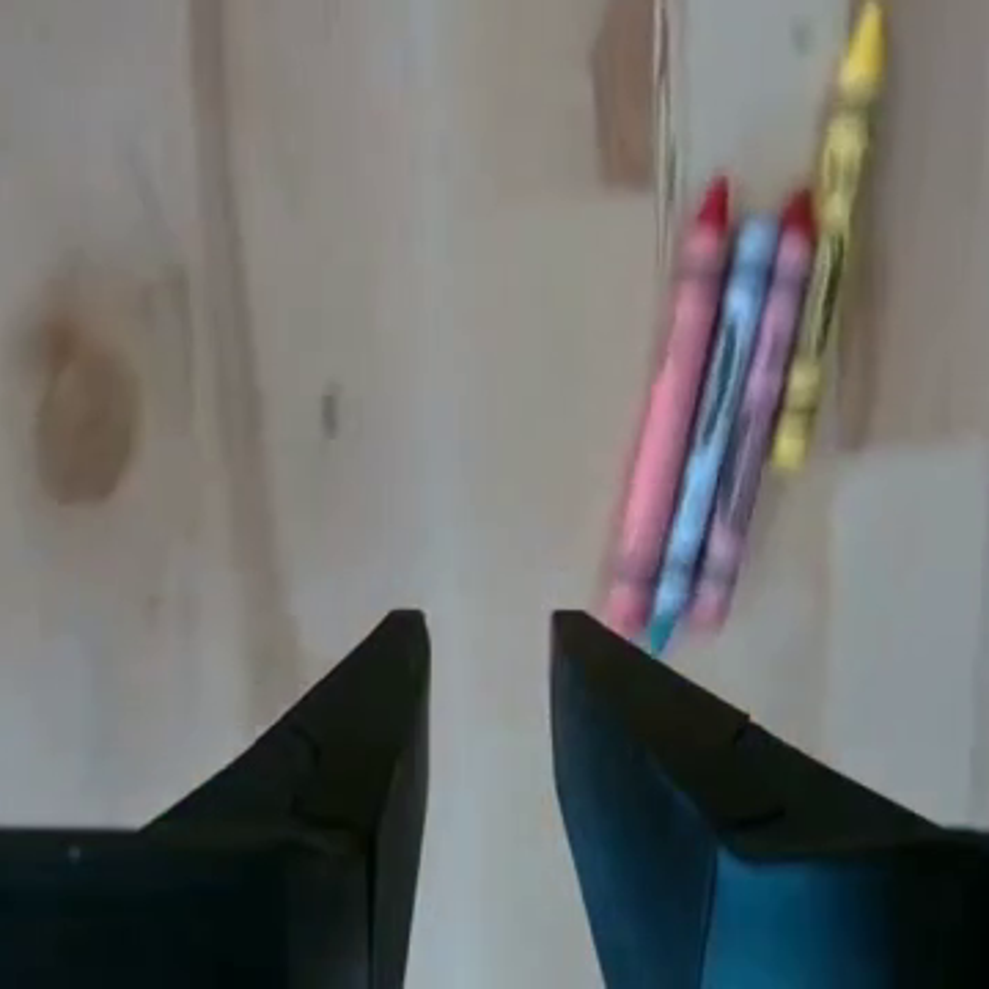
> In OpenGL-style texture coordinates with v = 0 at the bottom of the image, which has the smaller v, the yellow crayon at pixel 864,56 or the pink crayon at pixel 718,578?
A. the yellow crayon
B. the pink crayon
B. the pink crayon
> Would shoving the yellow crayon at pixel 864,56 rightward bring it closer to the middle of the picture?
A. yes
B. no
B. no
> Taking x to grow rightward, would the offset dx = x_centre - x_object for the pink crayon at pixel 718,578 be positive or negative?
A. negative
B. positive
A. negative
